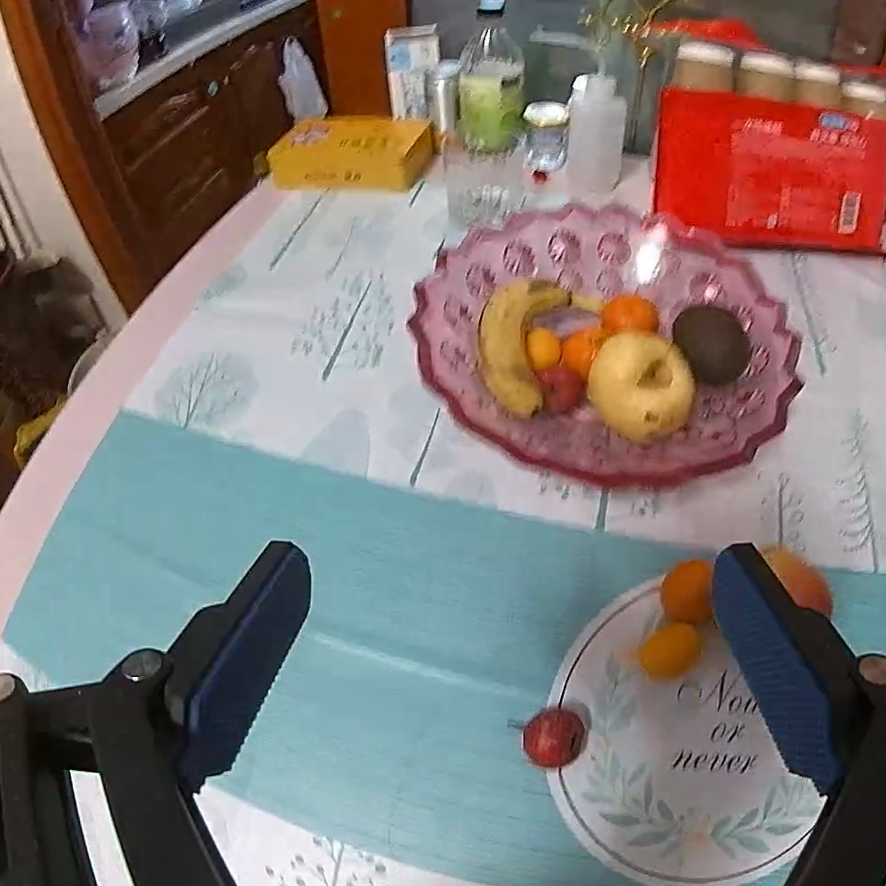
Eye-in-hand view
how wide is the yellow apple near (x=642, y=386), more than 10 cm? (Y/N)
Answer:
N
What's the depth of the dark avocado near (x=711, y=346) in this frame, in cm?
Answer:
36.3 cm
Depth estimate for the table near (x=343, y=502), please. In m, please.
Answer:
0.367 m
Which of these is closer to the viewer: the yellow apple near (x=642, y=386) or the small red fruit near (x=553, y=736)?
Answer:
The small red fruit
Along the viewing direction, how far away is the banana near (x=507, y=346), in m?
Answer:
0.383 m
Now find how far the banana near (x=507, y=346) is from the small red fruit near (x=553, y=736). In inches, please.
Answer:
9.7 in
